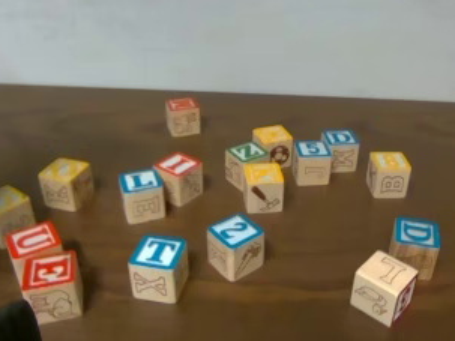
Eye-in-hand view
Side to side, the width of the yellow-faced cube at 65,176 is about 0.04m.
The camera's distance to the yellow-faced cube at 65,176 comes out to 0.38m.
